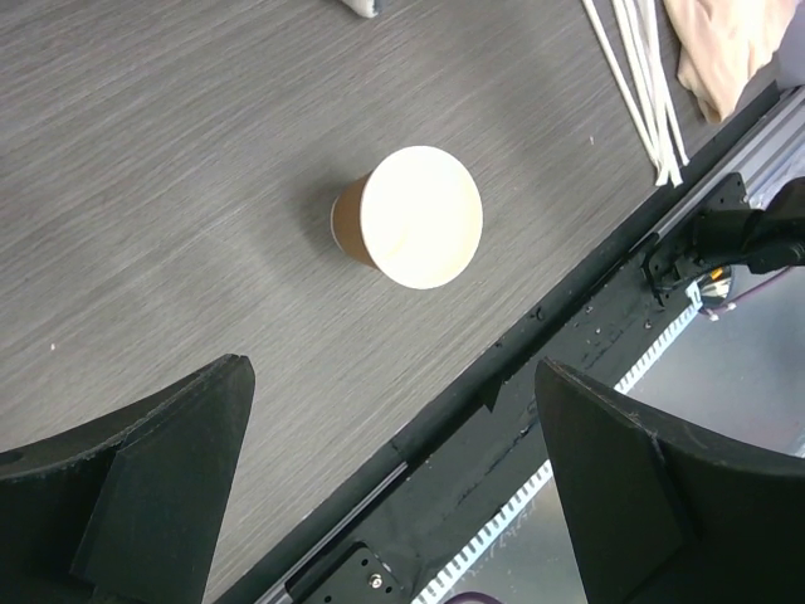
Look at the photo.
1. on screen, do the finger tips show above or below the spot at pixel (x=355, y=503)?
above
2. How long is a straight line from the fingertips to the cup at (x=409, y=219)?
6.7 in
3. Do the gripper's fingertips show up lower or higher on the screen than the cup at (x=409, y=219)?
lower
